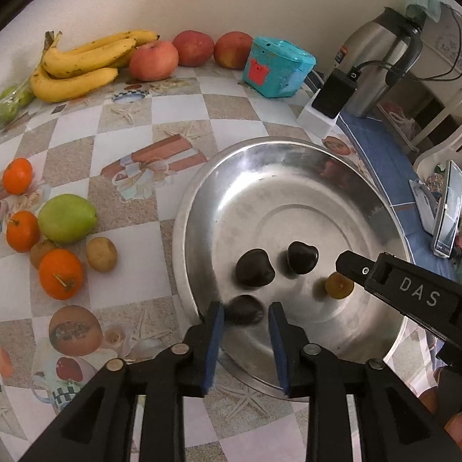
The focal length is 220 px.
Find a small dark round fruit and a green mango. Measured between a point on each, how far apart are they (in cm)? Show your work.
Small dark round fruit: at (254, 270), depth ~ 15.7 cm
Green mango: at (66, 219), depth ~ 12.0 cm
Gap across the image ~ 14.2 cm
Depth gap = 15.7 - 12.0 = 3.7 cm
Distance = sqrt(gap across the image**2 + depth gap**2) = sqrt(14.2**2 + 3.7**2) = 14.7 cm
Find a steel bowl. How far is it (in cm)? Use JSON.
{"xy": [266, 193], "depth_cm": 20.4}
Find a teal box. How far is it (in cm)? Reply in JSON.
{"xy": [278, 66], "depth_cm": 21.7}
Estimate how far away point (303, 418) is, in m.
0.144
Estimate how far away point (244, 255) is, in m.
0.163
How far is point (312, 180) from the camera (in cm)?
22.2
